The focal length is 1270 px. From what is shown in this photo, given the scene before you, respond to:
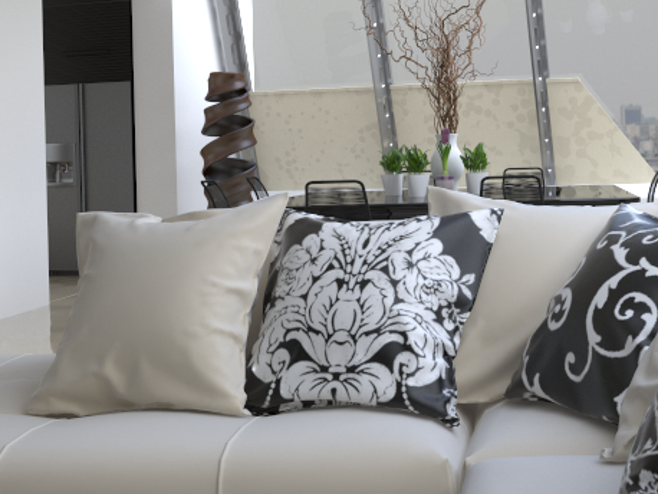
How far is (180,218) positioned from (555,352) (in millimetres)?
1039

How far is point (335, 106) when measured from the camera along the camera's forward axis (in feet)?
40.8

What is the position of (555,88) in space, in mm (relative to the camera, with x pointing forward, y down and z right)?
(11506, -1452, 2072)

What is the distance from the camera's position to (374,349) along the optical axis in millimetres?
2796

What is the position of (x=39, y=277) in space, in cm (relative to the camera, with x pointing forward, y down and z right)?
(973, 22, -212)

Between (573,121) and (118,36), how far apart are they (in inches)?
169

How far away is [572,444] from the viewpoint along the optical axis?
8.16 feet

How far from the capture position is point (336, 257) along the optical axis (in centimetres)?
294

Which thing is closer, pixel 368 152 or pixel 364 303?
pixel 364 303

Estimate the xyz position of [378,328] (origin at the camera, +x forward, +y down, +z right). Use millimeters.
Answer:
(2808, 176, 109)

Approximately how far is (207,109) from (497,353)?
28.2 ft

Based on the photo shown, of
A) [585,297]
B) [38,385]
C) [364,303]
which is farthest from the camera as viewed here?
[38,385]

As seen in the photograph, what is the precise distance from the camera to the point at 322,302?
2.89 metres

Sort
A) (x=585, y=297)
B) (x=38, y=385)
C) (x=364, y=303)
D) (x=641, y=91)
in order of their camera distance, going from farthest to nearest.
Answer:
(x=641, y=91) → (x=38, y=385) → (x=364, y=303) → (x=585, y=297)

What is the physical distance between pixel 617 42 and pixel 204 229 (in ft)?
29.0

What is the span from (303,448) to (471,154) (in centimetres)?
634

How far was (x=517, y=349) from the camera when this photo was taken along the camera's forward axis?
2.90m

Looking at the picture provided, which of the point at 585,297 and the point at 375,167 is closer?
the point at 585,297

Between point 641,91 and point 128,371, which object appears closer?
point 128,371

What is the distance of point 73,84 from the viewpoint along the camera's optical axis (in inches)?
479

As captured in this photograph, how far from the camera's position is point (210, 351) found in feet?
9.50

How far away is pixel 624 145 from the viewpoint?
451 inches

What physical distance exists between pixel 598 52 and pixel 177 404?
358 inches
